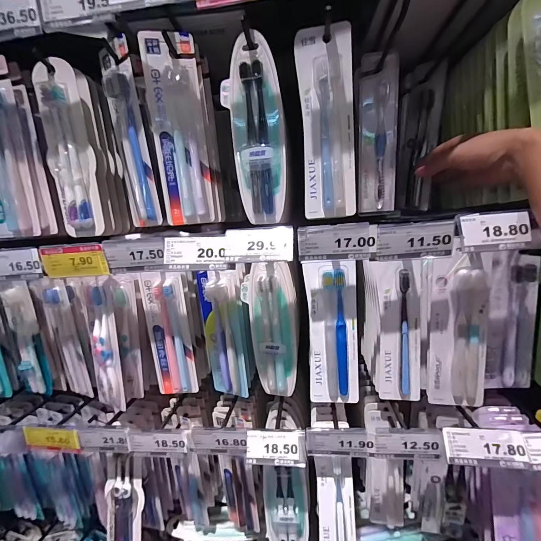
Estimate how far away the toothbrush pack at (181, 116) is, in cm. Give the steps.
Endpoints: (166, 31), (194, 224)
Real size ≈ 25.7 cm
Size in pixels = √((194 - 166)² + (224 - 31)²) = 195 px
Focal length ≈ 300 px
Depth = focal length · real size / size in pixels = 300 · 25.7 / 195 = 39.5 cm
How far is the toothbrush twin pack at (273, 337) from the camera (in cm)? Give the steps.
Endpoints: (269, 262), (279, 395)
Real size ≈ 20.1 cm
Size in pixels = √((279 - 269)² + (395 - 262)²) = 133 px
Depth = focal length · real size / size in pixels = 300 · 20.1 / 133 = 45.3 cm
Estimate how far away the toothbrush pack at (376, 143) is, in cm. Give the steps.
Endpoints: (378, 51), (378, 213)
Real size ≈ 25.8 cm
Size in pixels = 213 - 51 = 162 px
Depth = focal length · real size / size in pixels = 300 · 25.8 / 162 = 47.8 cm
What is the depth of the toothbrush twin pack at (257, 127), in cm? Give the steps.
Endpoints: (241, 31), (276, 223)
Real size ≈ 25.7 cm
Size in pixels = √((276 - 241)² + (223 - 31)²) = 195 px
Depth = focal length · real size / size in pixels = 300 · 25.7 / 195 = 39.5 cm
